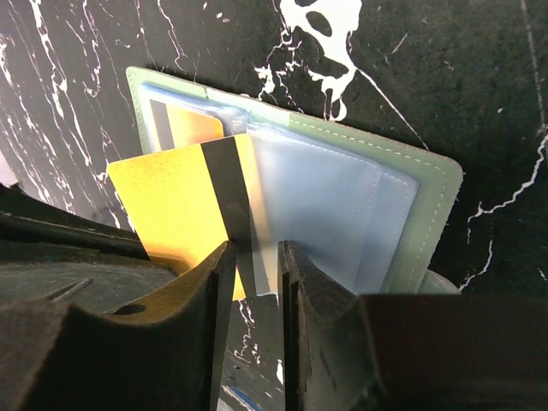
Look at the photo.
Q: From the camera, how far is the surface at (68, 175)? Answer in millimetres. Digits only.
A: 345
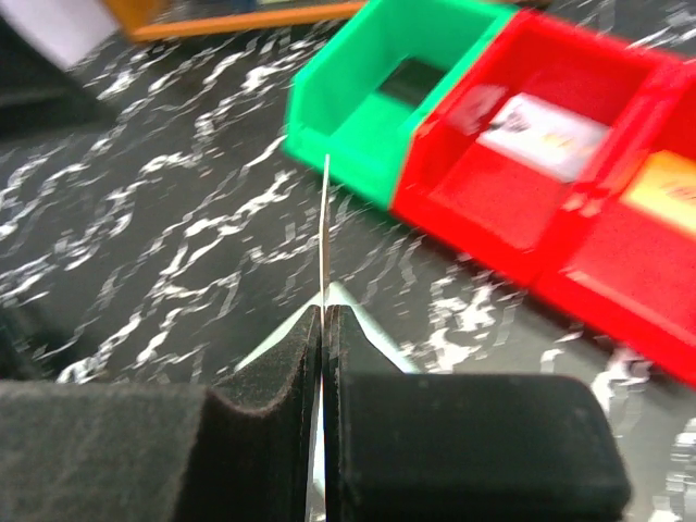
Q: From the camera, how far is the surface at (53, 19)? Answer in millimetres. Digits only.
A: 538
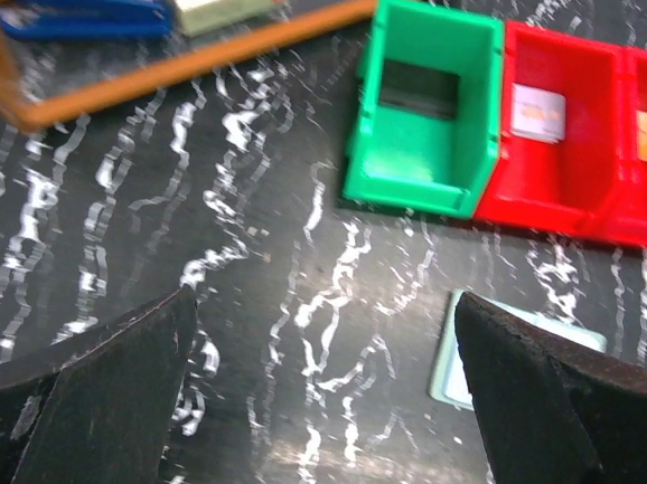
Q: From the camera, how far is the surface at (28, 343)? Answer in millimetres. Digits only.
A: 369
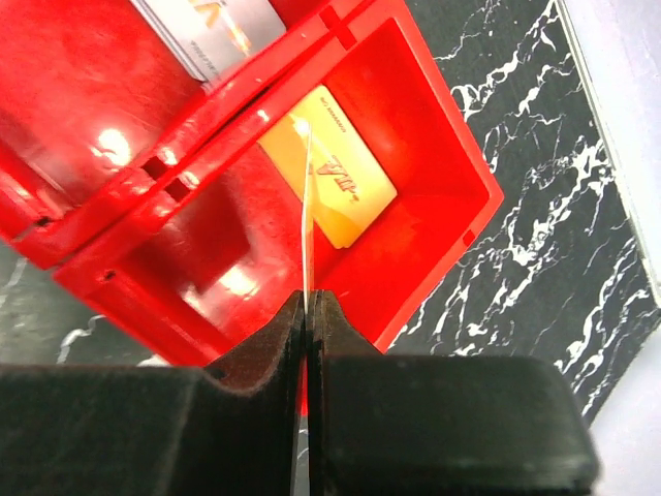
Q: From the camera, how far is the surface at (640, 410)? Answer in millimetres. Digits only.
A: 463
